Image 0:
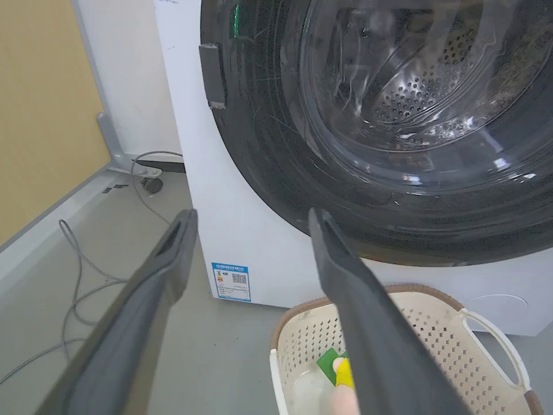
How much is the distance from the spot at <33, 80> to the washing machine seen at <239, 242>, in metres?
0.701 m

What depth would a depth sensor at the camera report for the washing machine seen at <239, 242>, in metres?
0.468 m

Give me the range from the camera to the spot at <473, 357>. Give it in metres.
0.403 m

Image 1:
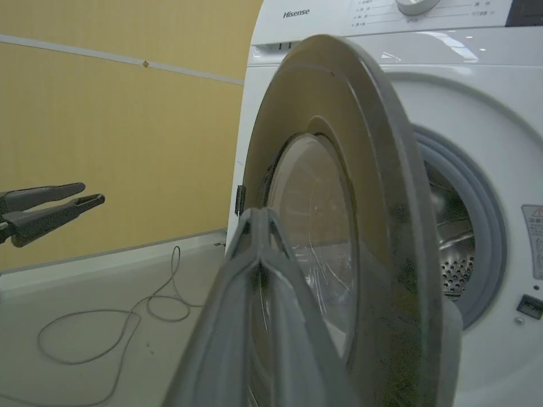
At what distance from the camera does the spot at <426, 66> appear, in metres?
0.331 m

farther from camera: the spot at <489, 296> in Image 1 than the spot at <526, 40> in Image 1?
yes

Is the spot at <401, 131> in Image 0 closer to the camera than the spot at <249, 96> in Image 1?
yes

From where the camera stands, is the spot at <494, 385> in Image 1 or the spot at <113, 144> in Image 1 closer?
the spot at <494, 385> in Image 1

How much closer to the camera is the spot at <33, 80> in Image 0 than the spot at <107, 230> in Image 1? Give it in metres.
0.343 m

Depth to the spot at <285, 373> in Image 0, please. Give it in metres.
0.443 m

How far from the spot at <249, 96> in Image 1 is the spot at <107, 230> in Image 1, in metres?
0.802 m

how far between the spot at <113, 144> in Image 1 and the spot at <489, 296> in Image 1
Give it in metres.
1.053 m

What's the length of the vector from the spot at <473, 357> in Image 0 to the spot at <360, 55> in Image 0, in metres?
0.432 m

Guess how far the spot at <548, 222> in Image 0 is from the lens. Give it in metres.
0.320 m

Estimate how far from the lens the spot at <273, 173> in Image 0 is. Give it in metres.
0.347 m

